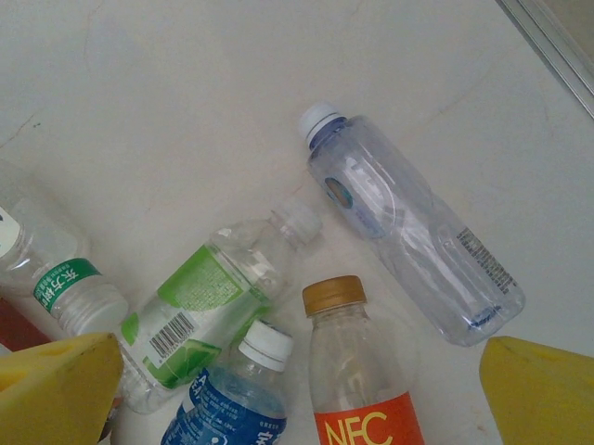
If something were placed exactly halfway between the white cap at (264, 345) and the blue-labelled bottle at (440, 263), would it appear to the left of the white cap at (264, 345)?
Answer:
No.
If the camera image is displayed rotated a half-turn, which side, right or left, would the white cap at (264, 345) be on relative to the orange-labelled bottle at (362, 402)?
Answer:
Right.
To keep clear of the blue-labelled bottle at (440, 263), should the operator jog the gripper to the right or left, as seen in the camera image?
Answer:
Left.
